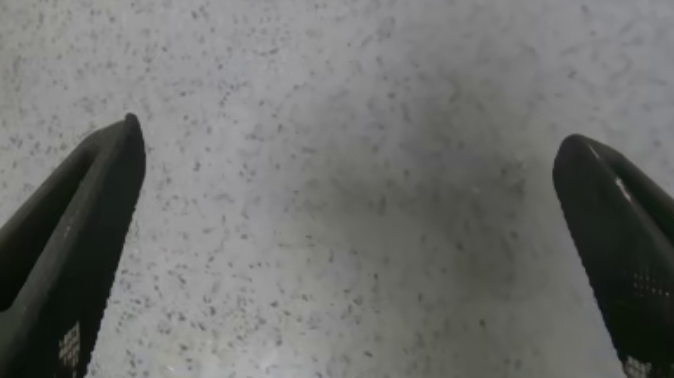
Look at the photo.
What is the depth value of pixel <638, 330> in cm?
9 centimetres.
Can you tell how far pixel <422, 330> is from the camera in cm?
27 centimetres.
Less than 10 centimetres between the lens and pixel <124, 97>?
No.
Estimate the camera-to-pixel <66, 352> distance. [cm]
8 centimetres.
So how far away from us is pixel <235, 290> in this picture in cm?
28 centimetres.
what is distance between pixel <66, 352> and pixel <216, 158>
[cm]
22 centimetres.
